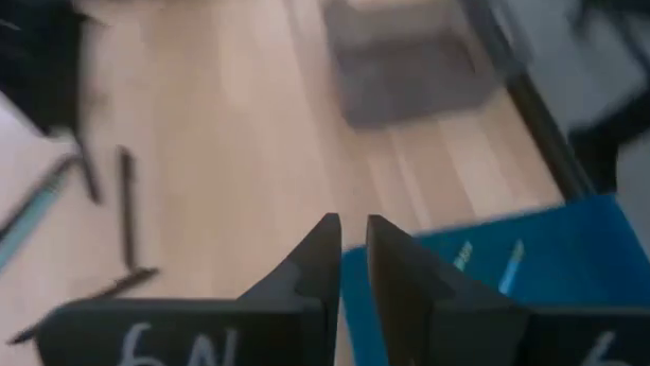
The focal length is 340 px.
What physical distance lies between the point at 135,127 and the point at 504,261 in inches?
17.25

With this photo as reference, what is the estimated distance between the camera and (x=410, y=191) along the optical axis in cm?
37.8

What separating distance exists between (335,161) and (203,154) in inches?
6.03

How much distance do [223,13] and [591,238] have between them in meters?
0.516

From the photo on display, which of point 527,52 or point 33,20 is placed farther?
point 527,52

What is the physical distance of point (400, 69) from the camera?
0.439 meters

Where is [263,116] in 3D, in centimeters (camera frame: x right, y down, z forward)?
(-7.4, -8.1, 41.4)

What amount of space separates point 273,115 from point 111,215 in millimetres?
211

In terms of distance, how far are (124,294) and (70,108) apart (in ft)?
0.638

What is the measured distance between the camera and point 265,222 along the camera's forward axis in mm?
366

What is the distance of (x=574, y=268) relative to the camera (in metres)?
0.344

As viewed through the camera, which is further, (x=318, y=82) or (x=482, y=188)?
(x=318, y=82)

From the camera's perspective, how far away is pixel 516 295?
1.098 ft

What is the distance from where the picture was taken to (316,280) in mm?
67

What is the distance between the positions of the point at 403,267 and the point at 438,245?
29.0 centimetres

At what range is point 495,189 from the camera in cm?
37.8

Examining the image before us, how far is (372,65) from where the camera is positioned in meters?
0.442

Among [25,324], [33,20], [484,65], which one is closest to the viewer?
[33,20]

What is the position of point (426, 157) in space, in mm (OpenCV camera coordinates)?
(116, -29, 393)

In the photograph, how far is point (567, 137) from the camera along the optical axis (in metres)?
0.383

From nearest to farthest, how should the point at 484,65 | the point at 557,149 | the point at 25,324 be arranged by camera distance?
the point at 25,324
the point at 557,149
the point at 484,65

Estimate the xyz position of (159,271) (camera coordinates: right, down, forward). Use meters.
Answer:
(-0.168, 0.089, 0.347)

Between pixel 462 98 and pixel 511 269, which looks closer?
pixel 511 269
